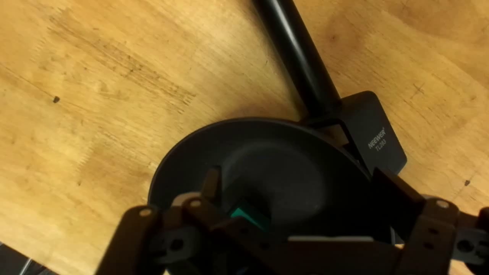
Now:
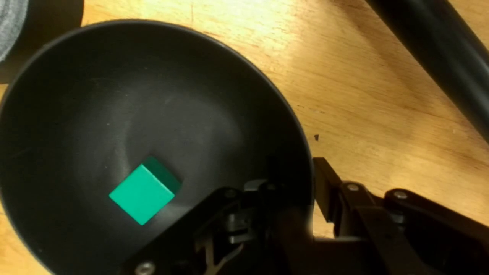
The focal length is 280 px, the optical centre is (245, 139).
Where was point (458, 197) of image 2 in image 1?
[228, 34]
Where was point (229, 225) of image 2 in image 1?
on the gripper
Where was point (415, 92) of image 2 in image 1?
out of view
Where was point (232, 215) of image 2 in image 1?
on the gripper
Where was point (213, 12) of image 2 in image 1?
out of view
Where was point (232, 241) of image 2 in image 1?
on the gripper
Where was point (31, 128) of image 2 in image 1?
out of view
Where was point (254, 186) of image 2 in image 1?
on the gripper
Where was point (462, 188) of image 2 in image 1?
[232, 25]
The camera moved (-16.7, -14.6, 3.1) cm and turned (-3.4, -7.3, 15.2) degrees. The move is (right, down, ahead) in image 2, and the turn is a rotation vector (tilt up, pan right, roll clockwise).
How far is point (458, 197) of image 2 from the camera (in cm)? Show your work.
Match in image 1: (228, 34)
Lens distortion: small
Without the rotation = (228, 34) rotated by (3.4, 7.3, -15.2) degrees = (234, 19)
Shift in x = 234 − 458 = -224 px
Pixels from centre = 234 − 245 = -11 px
Depth = (focal length × move right − pixels from centre × move ahead) / shift = (280 × (-16.7) − (-11) × 3.1) / (-224) = (-4676 − (-34.1)) / (-224) = -4641.9 / (-224) = 20.7 cm
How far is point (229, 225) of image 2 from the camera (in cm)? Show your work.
Match in image 1: it moves with the camera, so can't triangulate
Estimated depth ≈ 11.6 cm
